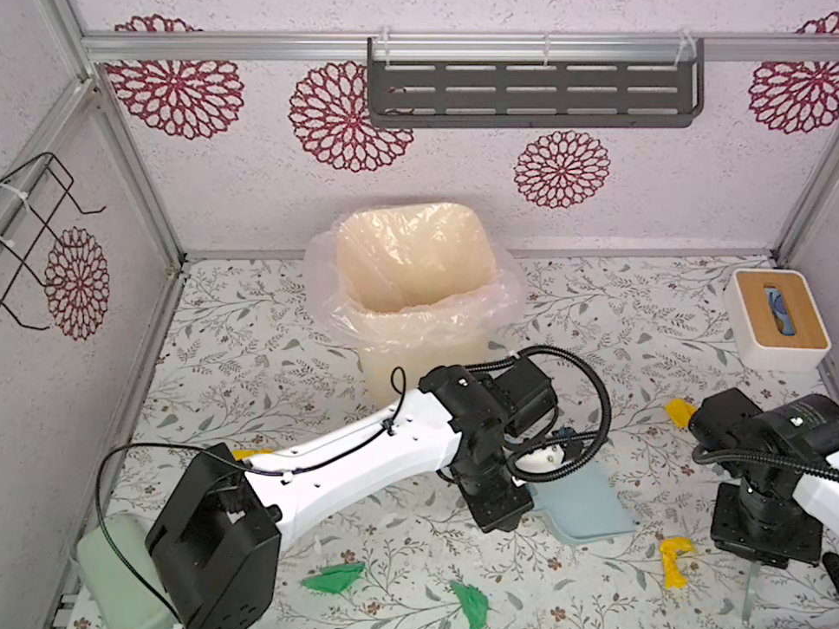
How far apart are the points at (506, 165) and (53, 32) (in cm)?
70.6
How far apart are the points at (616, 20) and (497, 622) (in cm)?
84.8
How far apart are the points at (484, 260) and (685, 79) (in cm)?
41.0
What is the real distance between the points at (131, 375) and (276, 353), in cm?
26.4
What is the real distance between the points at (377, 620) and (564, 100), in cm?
76.2
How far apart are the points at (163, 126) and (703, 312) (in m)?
0.977
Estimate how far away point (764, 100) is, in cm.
104.0
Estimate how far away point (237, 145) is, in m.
1.085
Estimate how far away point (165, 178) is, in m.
1.142
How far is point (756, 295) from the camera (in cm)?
111.9
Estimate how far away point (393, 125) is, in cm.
107.4
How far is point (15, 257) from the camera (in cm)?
76.9
